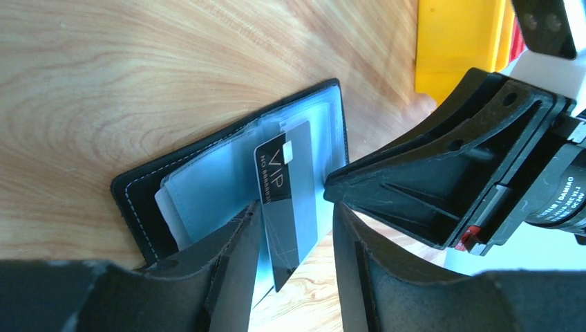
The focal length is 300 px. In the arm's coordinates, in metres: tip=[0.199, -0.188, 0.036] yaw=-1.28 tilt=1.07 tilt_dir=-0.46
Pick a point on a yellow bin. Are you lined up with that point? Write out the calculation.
Yellow bin: at (464, 28)
Where the gripper would land if lowered straight down: (276, 199)
Offset right in the picture ~ 0.231 m
Offset up in the picture ~ 0.128 m
Picture right, in the arm's axes = (cos(yaw), sin(yaw)) = (cos(-1.28), sin(-1.28)) = (0.287, -0.958)
Picture up, in the arm's axes = (-sin(yaw), cos(yaw)) = (0.958, 0.287)
Move = offset right * picture right + offset up * picture up = 0.231 * (0.287, -0.958) + 0.128 * (0.958, 0.287) = (0.189, -0.185) m
New position = tip + move = (0.199, -0.188) + (0.189, -0.185) = (0.388, -0.373) m
Length of the move = sqrt(0.189**2 + (-0.185)**2) = 0.264 m
Lined up (within 0.02 m)? 0.264 >= 0.02, so no
